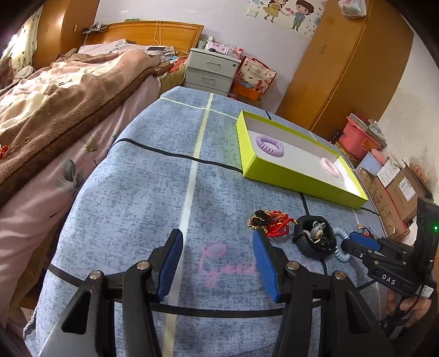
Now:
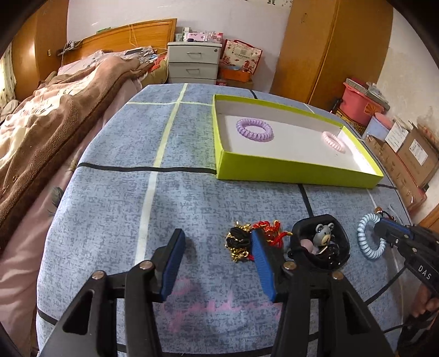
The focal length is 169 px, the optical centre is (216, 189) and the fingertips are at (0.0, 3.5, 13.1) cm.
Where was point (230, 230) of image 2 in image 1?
[255, 212]
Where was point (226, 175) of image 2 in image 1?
[250, 175]
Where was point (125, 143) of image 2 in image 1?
[165, 132]
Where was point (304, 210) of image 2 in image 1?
[304, 212]
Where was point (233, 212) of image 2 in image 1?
[255, 202]
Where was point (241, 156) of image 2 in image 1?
[266, 162]
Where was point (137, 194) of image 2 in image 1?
[182, 174]
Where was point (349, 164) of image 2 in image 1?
[341, 186]
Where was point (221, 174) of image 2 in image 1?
[246, 174]
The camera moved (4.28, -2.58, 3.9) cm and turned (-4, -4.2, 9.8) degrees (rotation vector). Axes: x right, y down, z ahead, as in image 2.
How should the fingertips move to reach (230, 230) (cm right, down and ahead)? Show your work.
In image 1: (255, 212)
Lens distortion: small
Corrected for the turn = (255, 212) rotated by (4, 4.2, -9.8) degrees = (270, 192)
Shift in x = 270 - 230 = 40 px
Pixels from centre = 270 - 216 = 54 px
Depth = (focal length * move right - pixels from centre * move ahead) / shift = (169 * 4.28 - 54 * 3.9) / 40 = (723.32 - 210.6) / 40 = 512.72 / 40 = 12.8 cm
Right of the camera = (x - centre x) * depth / focal length = (230 - 216) * 12.8 / 169 = 1.1 cm
Down from the camera = (y - centre y) * depth / focal length = (230 - 189) * 12.8 / 169 = 3.1 cm
Offset = (right, down, depth) - fingertips = (1.1, 3.1, 12.8) - (0.0, 3.5, 13.1) = (1.1, -0.4, -0.3) cm
Would the fingertips close on that exact spot? yes
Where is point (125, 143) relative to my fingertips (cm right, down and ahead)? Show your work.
In image 1: (165, 132)
Lens distortion: too large to triangulate
Estimated depth ≈ 17.9 cm
Right of the camera ≈ -11.2 cm
Down from the camera ≈ -5.6 cm
Offset = (right, down, depth) - fingertips = (-11.2, -5.6, 17.9) - (0.0, 3.5, 13.1) = (-11.2, -9.1, 4.8) cm
Would the fingertips close on that exact spot? no
